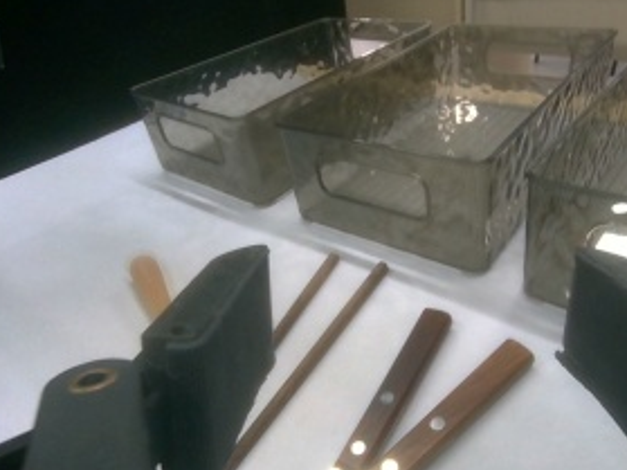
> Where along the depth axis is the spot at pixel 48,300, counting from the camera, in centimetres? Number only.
34.8
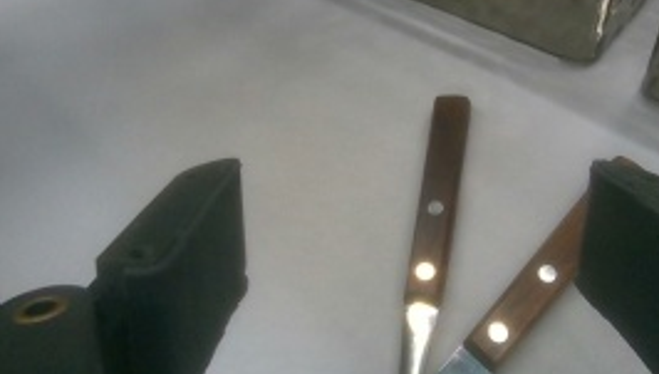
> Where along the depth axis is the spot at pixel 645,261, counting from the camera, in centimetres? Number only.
8.0
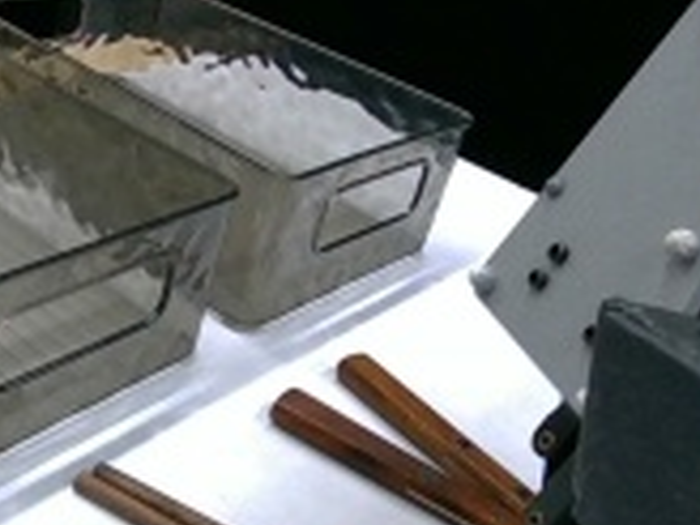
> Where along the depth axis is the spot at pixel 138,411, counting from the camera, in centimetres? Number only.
33.6
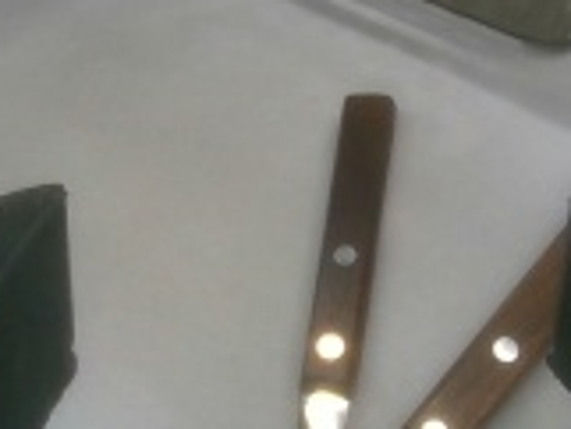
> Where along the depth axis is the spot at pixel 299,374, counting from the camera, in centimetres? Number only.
19.9
